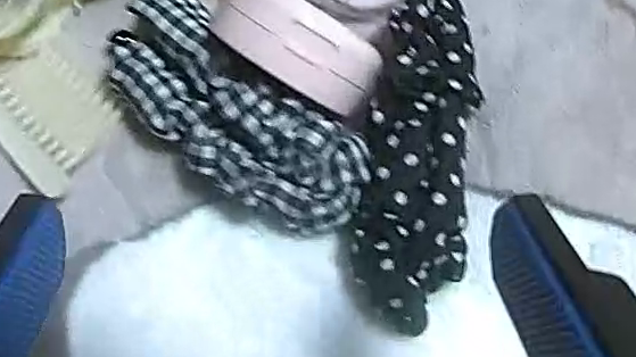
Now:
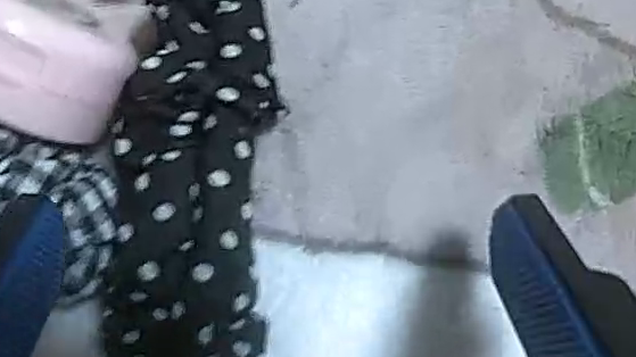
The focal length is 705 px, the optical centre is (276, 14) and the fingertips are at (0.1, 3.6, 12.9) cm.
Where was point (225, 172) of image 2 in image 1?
[452, 135]
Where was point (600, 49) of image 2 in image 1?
out of view
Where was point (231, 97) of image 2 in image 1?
[457, 86]
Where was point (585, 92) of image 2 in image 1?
out of view
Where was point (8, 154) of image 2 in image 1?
[297, 115]
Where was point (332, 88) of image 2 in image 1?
[513, 90]
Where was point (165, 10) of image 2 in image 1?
[408, 26]
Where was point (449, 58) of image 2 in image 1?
[593, 75]
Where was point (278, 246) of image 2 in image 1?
[477, 193]
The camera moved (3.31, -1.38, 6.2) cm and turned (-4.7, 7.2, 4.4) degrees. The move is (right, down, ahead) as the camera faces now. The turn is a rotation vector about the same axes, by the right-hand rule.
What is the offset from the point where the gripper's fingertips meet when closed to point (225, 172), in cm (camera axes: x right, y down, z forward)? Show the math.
Same point in image 1: (452, 135)
Lens distortion: small
Corrected for the turn = (452, 135) rotated by (4.7, -7.2, -4.4) degrees = (365, 64)
Parallax in x = 365 - 225 = 140 px
Pixels from centre = 365 - 276 = 89 px
Depth = (focal length * move right - pixels from centre * move ahead) / parallax = (705 * 3.31 - 89 * 6.2) / 140 = (2333.55 - 551.8) / 140 = 1781.75 / 140 = 12.7 cm
Right of the camera = (x - centre x) * depth / focal length = (225 - 276) * 12.7 / 705 = -0.9 cm
Down from the camera = (y - centre y) * depth / focal length = (172 - 14) * 12.7 / 705 = 2.8 cm
Offset = (right, down, depth) - fingertips = (-0.9, 2.8, 12.7) - (0.1, 3.6, 12.9) = (-1.0, -0.8, -0.2) cm
Between the fingers? yes
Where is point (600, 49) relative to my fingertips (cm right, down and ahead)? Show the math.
Same point in image 1: out of view, so can't triangulate
Depth by eye: about 13.7 cm
Right of the camera: about 6.8 cm
Down from the camera: about 0.7 cm
Offset = (right, down, depth) - fingertips = (6.8, 0.7, 13.7) - (0.1, 3.6, 12.9) = (6.7, -2.9, 0.8) cm
Between the fingers? no
